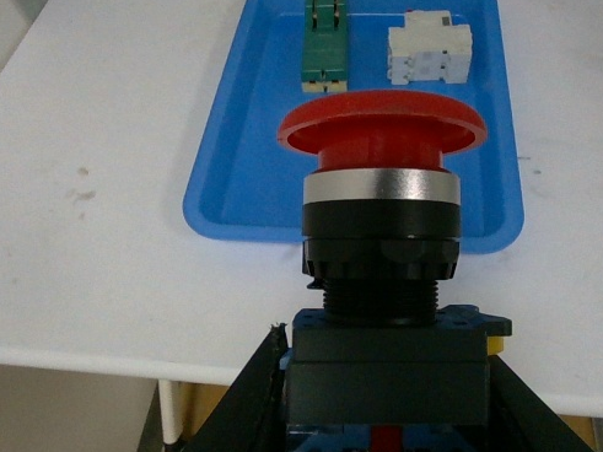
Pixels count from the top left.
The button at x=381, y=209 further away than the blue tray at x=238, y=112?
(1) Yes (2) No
(2) No
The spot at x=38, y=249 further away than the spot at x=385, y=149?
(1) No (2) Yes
(2) Yes
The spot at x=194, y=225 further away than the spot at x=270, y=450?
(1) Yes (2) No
(1) Yes
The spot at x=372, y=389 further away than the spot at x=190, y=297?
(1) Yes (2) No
(2) No
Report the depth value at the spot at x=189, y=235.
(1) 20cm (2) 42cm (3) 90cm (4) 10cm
(2) 42cm
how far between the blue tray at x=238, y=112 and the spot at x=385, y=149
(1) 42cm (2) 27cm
(1) 42cm
